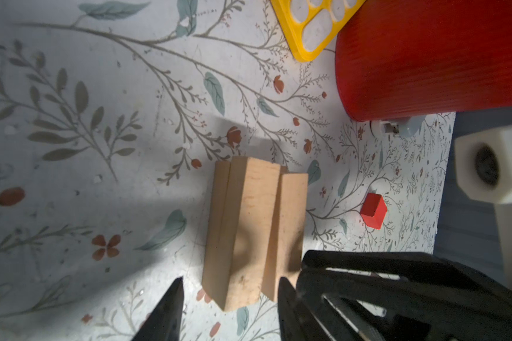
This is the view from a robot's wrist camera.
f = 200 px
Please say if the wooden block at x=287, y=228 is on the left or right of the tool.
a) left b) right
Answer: b
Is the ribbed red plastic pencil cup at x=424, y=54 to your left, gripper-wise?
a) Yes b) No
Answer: b
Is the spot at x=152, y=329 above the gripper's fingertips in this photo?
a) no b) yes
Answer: a
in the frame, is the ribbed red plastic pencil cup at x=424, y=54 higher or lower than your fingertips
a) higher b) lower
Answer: a
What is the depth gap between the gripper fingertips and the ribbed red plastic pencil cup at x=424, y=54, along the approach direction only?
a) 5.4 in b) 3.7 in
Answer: b
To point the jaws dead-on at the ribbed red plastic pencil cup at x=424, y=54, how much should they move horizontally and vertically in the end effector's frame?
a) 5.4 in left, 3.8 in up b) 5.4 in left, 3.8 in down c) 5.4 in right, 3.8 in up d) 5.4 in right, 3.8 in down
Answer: c
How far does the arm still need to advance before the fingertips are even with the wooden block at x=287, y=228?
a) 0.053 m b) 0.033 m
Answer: b
